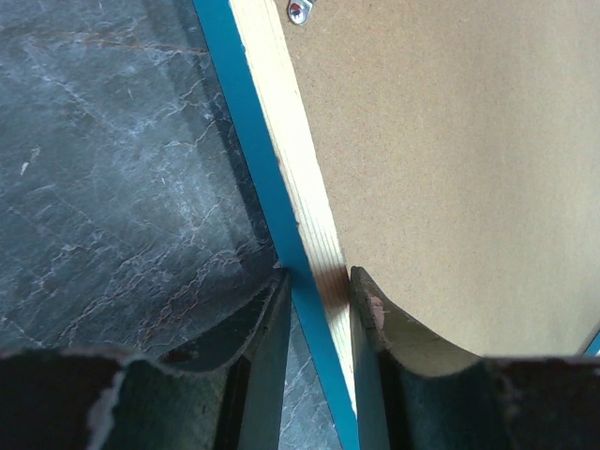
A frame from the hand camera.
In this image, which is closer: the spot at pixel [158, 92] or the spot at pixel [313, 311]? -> the spot at pixel [158, 92]
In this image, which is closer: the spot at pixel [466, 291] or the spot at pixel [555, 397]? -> the spot at pixel [555, 397]
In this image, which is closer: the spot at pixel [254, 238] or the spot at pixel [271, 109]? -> the spot at pixel [271, 109]
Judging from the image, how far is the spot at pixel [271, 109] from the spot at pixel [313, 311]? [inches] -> 2.9 inches
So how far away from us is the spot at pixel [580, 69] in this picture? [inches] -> 10.1 inches
